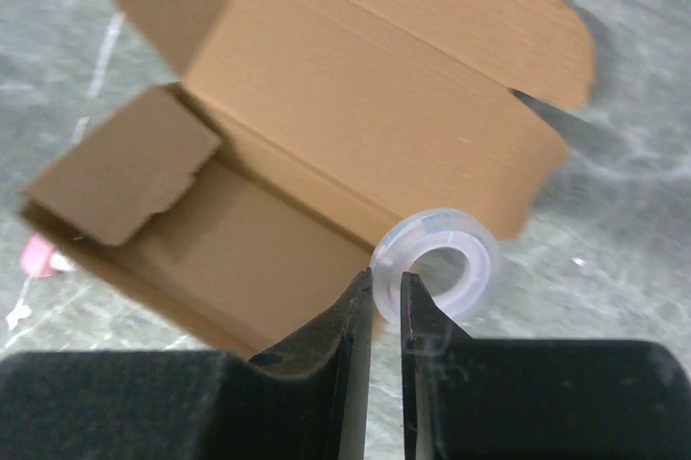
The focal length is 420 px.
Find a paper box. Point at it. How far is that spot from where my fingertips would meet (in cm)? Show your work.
Where the fingertips would meet: at (390, 282), depth: about 14.9 cm
Paper box: at (340, 121), depth: about 23.3 cm
Forward = object depth - fingertip depth = 23.3 - 14.9 = 8.4 cm
Right of the fingertips: about -3.1 cm
Down from the fingertips: about -7.9 cm
Straight-line distance = sqrt(forward^2 + right^2 + down^2) = sqrt(8.4^2 + (-3.1)^2 + (-7.9)^2) = 11.9 cm
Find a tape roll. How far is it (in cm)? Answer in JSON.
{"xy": [436, 229], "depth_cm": 15.8}
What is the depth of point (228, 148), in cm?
26.4
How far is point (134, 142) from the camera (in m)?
0.234
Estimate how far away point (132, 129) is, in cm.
23.4
